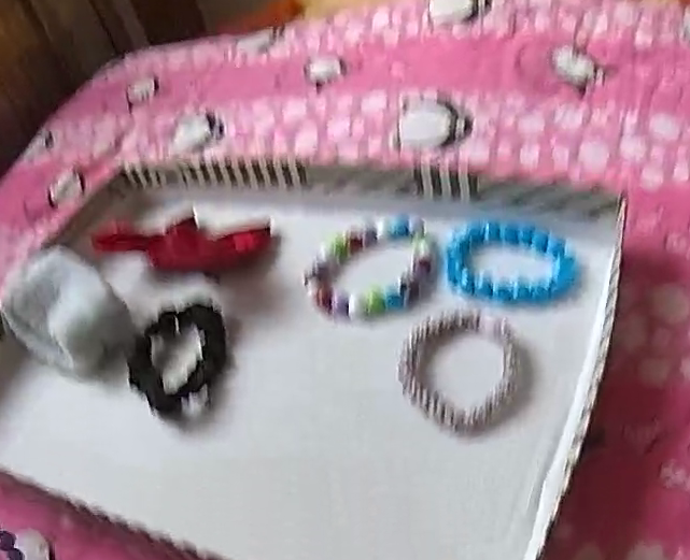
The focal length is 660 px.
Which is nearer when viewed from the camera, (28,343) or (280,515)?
(280,515)

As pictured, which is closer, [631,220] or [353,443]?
[353,443]

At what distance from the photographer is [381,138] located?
43.6 centimetres

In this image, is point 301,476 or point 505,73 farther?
point 505,73

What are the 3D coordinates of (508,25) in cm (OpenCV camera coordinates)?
(12.0, -19.9, 46.9)

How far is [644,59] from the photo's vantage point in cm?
42.1

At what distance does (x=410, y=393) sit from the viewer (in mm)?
280

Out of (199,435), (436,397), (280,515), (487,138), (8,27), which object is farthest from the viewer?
(8,27)

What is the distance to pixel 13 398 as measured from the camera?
34.9cm

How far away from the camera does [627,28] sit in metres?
0.435

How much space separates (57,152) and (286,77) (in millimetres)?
215

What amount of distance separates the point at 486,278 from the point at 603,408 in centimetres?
8.8

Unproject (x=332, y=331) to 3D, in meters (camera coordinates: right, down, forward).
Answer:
(-0.006, 0.025, 0.323)

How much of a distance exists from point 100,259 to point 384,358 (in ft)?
0.732

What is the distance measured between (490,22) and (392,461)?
360 millimetres

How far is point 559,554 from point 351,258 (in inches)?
7.67

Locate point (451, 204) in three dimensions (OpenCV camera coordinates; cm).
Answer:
(5.7, -4.2, 35.5)

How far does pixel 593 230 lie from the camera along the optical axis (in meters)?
0.322

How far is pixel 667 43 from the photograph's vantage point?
419 mm

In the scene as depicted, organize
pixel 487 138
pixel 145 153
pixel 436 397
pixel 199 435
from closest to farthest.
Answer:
pixel 436 397 < pixel 199 435 < pixel 487 138 < pixel 145 153

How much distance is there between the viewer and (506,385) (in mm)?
269

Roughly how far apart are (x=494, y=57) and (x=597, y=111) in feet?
0.306

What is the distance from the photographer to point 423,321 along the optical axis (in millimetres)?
314
